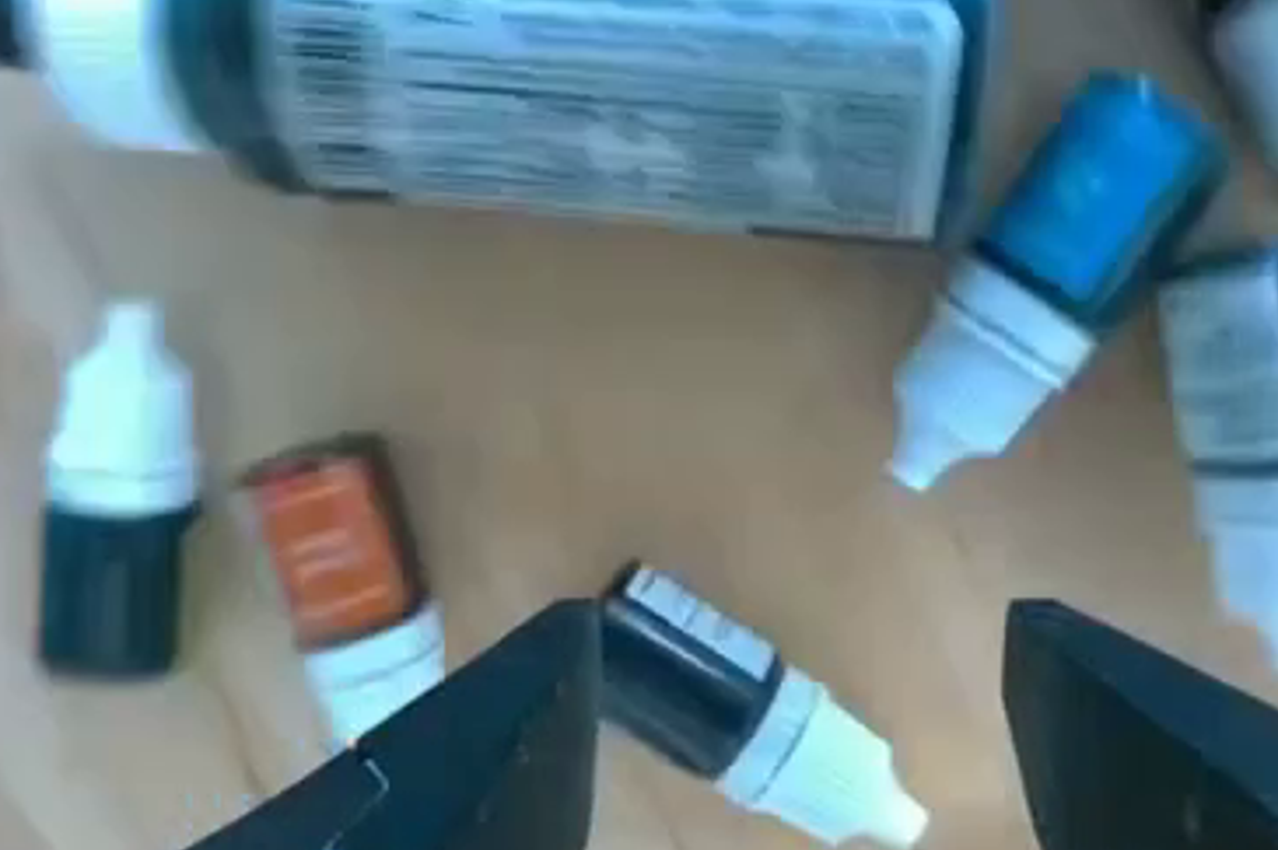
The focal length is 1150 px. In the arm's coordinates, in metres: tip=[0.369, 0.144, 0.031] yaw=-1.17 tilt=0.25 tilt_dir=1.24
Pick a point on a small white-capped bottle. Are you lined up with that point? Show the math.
Small white-capped bottle: at (712, 701)
Going straight down, the gripper lands at: (860, 561)
Offset right in the picture ≈ -0.016 m
Offset up in the picture ≈ -0.015 m
Picture right, in the arm's axes = (cos(yaw), sin(yaw)) = (cos(-1.17), sin(-1.17)) = (0.390, -0.921)
Picture up, in the arm's axes = (-sin(yaw), cos(yaw)) = (0.921, 0.390)
Move = offset right · picture right + offset up · picture up = -0.016 · (0.390, -0.921) + (-0.015) · (0.921, 0.390) = (-0.020, 0.009) m
Goal = tip + move = (0.369, 0.144) + (-0.020, 0.009) = (0.349, 0.153) m
Length of the move = √((-0.020)² + 0.009²) = 0.022 m
Lined up (within 0.02 m)? 0.022 ≥ 0.02, so no
